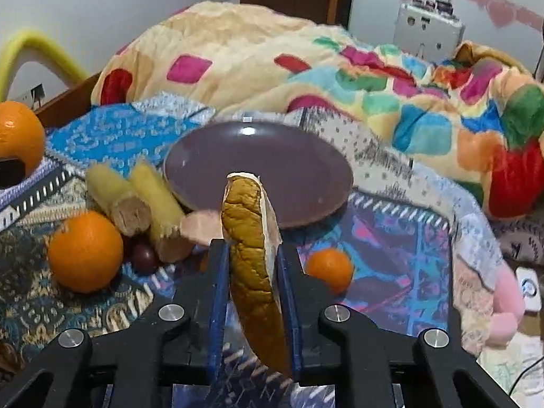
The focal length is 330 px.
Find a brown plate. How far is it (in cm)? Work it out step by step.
Pixel: (306, 178)
Opposite edges: (168, 152), (350, 190)
Apparent size = √((350 - 168)² + (190 - 152)²) = 186 px
Real size ≈ 19.4 cm
Depth = focal length · real size / apparent size = 330 · 19.4 / 186 = 34.4 cm
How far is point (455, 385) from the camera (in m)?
0.048
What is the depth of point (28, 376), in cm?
4.7
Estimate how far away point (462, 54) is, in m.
0.903
